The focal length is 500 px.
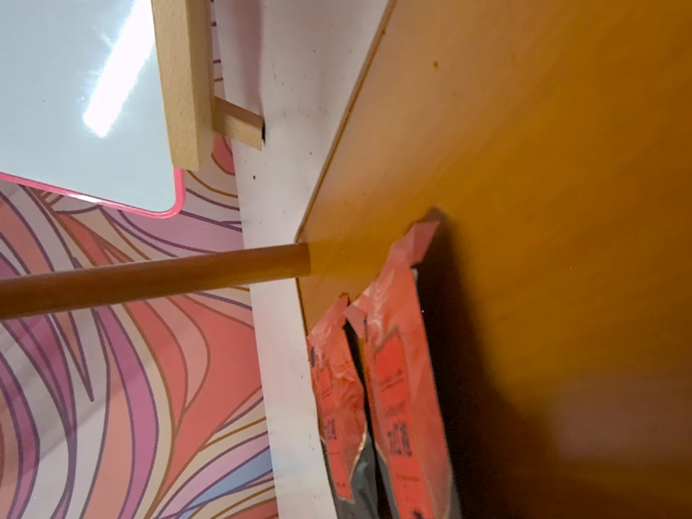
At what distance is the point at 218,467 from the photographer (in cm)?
66.5

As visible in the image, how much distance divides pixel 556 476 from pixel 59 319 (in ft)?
2.12

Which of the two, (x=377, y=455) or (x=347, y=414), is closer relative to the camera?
(x=377, y=455)

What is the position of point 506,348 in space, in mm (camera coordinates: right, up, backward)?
(30, -16, -89)

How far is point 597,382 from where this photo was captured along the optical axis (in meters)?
0.07

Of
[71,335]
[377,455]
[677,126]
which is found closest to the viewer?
[677,126]

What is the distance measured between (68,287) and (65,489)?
50.0 centimetres

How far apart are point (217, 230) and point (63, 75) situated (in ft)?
1.03

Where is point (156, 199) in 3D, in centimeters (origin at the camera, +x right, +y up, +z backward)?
(-13.3, 4.1, -42.1)

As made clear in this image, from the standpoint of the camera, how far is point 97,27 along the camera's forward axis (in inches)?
13.26

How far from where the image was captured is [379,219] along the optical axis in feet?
0.49

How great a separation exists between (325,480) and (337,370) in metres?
0.16

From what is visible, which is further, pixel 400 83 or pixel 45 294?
pixel 45 294

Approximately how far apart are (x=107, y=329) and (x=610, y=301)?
65.4cm

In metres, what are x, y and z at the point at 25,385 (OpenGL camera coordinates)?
(-0.322, -0.125, -0.626)

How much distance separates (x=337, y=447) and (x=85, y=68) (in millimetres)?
280

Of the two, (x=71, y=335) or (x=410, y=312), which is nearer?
(x=410, y=312)

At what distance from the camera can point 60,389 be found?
634 millimetres

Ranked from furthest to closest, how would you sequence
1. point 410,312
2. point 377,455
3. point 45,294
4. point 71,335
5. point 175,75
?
point 71,335 > point 175,75 > point 45,294 > point 377,455 > point 410,312

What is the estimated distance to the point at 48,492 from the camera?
2.062 feet

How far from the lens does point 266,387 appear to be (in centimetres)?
57.8

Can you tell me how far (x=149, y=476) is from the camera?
650mm

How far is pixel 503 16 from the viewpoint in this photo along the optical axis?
8.0 cm
